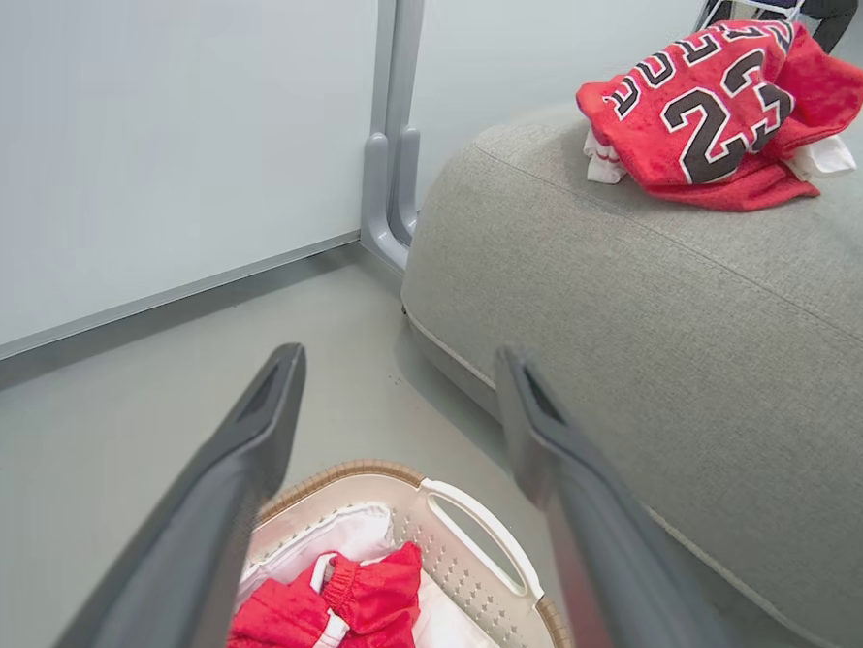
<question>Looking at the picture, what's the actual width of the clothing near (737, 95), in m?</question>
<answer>0.176m.</answer>
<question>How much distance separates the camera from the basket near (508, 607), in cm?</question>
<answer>34.4cm.</answer>
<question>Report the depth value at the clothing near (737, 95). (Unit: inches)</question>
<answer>12.9in.</answer>
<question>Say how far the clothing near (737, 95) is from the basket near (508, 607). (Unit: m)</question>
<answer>0.406m.</answer>
